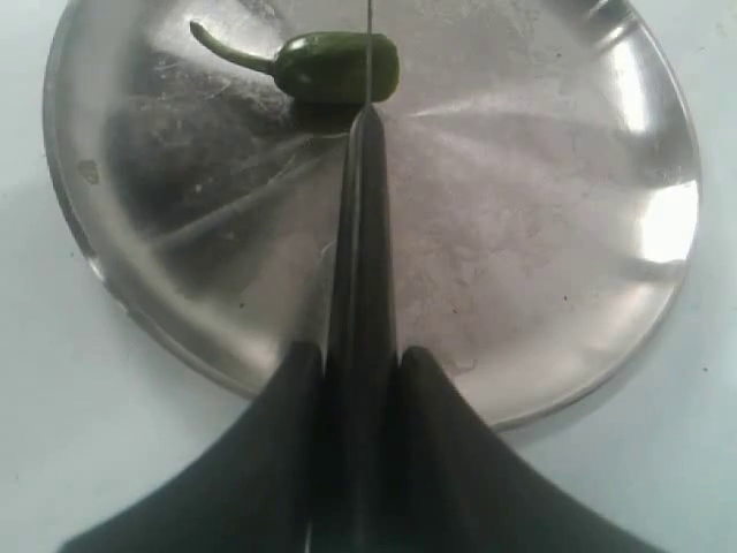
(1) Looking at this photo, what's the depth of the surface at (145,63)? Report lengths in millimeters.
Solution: 223 millimeters
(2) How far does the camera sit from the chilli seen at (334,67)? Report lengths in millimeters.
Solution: 211 millimeters
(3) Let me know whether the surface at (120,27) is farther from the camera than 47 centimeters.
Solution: no
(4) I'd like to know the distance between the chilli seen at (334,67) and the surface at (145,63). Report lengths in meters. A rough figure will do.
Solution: 0.08 meters
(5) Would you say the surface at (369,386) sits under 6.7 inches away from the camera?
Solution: yes
